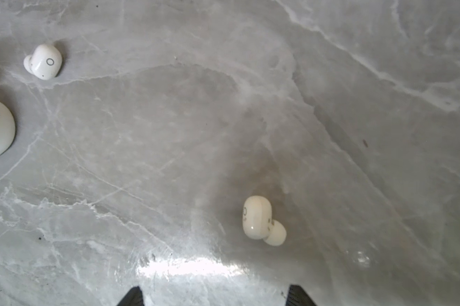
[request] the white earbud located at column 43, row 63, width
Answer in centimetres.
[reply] 2.1 cm
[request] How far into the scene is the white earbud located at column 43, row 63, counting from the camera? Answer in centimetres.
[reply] 15.0 cm
